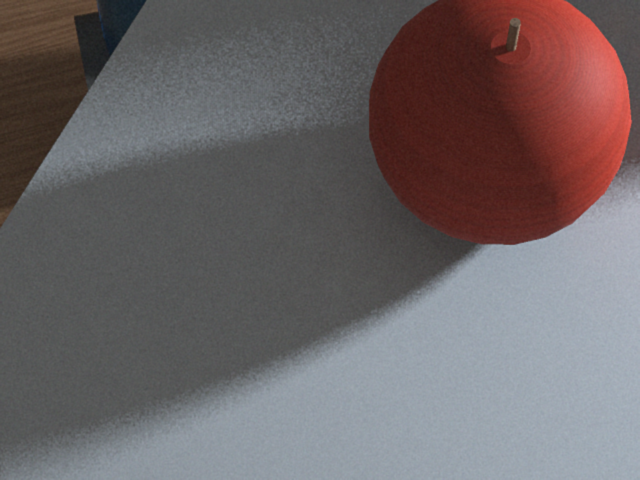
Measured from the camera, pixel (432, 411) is 41 cm away.
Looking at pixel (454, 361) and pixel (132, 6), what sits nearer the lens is pixel (454, 361).
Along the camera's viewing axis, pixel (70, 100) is 121 cm out.
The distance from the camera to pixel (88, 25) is 106 cm.
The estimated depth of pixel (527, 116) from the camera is 38 cm.
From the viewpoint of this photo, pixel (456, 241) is 43 cm away.
